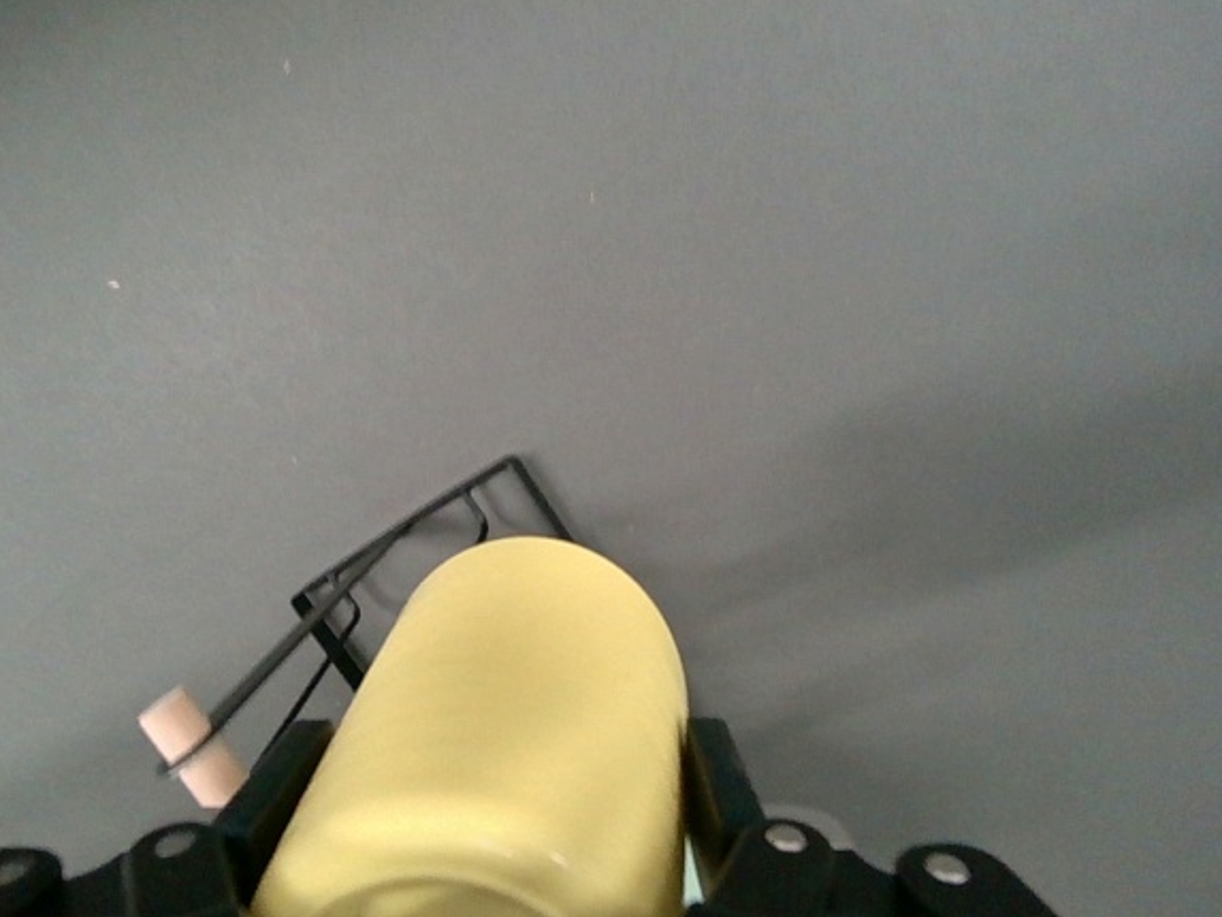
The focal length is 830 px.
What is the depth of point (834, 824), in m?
0.39
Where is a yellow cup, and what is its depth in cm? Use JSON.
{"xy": [485, 832], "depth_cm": 9.9}
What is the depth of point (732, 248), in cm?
32.9
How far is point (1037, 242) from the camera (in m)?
0.31
